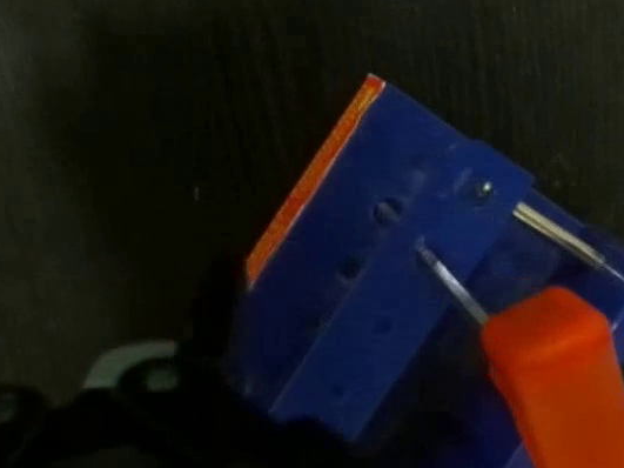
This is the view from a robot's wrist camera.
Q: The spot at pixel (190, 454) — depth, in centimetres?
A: 9.4 cm
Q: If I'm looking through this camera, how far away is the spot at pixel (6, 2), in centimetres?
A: 24.9 cm
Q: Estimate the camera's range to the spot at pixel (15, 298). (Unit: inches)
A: 10.6 in
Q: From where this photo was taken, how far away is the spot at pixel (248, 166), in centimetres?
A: 26.4 cm
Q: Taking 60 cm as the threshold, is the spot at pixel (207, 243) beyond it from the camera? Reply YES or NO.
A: NO
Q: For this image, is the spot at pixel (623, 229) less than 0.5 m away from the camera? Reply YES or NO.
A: YES
